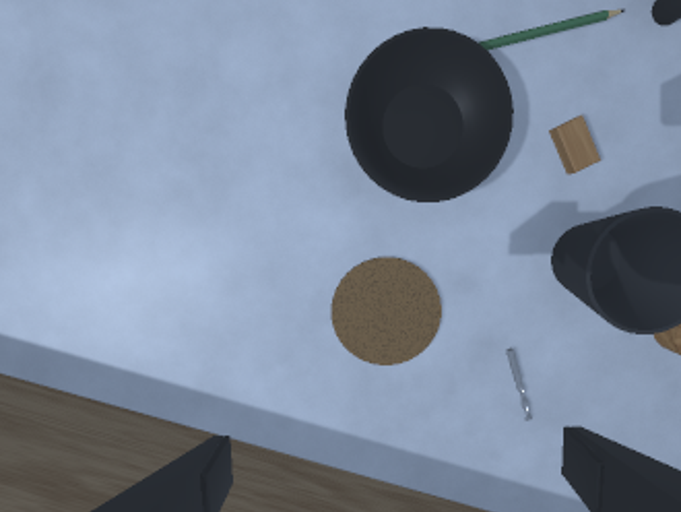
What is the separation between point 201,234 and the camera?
0.34 metres

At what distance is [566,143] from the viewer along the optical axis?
29.6cm

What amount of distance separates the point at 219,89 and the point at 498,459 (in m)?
0.40

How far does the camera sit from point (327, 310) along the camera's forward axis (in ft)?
1.11

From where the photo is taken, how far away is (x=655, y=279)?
28.0 cm

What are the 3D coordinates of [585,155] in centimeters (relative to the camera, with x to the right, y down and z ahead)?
(19.5, -7.9, 29.7)

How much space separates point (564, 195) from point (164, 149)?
0.33 metres

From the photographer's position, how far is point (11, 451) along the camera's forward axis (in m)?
0.36

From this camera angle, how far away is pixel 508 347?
1.088ft

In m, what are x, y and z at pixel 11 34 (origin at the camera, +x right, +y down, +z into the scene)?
(-0.254, -0.172, 0.330)

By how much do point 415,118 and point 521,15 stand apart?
0.12 m

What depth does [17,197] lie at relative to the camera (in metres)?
0.34

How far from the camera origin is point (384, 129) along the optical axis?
1.033 feet
